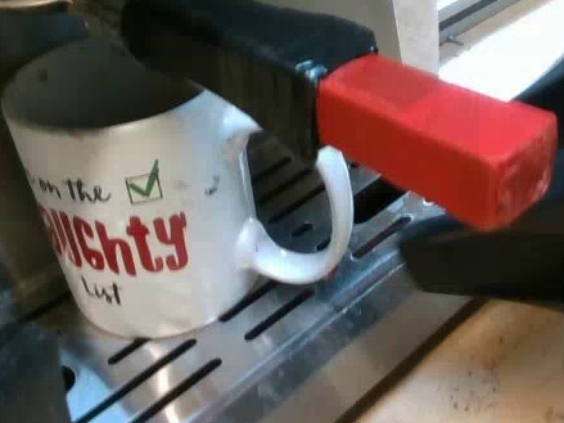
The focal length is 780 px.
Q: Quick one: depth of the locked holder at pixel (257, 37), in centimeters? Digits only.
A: 17.6
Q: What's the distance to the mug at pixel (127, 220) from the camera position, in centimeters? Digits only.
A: 26.8
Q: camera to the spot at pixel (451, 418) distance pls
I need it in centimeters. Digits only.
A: 32.4
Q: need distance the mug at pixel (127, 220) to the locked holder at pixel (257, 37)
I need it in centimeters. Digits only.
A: 11.2
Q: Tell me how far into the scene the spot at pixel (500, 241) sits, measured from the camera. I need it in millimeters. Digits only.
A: 218
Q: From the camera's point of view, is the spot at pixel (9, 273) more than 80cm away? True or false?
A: False
